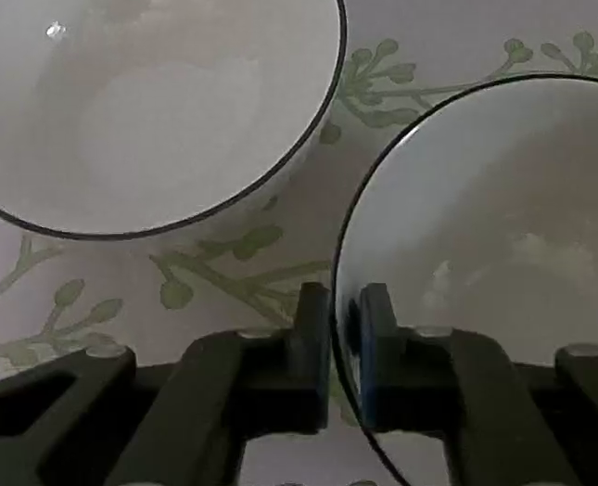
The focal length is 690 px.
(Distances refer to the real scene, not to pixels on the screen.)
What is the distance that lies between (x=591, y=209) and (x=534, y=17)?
10.3 centimetres

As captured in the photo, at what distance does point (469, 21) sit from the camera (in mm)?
248

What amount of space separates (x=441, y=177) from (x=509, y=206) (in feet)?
0.082

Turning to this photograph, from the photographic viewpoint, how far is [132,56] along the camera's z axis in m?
0.228

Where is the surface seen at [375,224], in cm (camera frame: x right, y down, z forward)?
(1.8, -0.4, 16.7)

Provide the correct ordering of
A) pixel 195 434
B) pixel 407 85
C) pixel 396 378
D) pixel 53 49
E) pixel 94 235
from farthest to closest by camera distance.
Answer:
pixel 407 85 > pixel 53 49 > pixel 94 235 > pixel 396 378 > pixel 195 434

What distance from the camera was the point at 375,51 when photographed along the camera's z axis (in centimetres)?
24.3

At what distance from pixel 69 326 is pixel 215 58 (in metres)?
0.100

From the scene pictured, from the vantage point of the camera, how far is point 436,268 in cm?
18.4

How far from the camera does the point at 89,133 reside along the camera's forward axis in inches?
9.03

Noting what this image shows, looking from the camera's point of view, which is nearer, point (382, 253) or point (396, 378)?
point (396, 378)

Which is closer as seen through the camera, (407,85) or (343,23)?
(343,23)

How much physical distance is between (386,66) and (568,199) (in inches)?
3.50

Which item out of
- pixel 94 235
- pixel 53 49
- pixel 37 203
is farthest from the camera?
pixel 53 49

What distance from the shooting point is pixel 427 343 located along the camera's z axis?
0.107m

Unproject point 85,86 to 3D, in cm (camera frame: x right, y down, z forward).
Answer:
(-7.4, -5.2, 22.8)

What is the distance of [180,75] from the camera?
232 mm

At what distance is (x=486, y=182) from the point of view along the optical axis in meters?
0.181

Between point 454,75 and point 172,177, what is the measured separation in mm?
106

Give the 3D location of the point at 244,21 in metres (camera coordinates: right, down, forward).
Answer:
(-0.018, -0.069, 0.209)

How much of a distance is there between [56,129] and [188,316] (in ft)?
0.251

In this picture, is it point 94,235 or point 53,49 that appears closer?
point 94,235

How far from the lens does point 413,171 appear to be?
16.9 cm
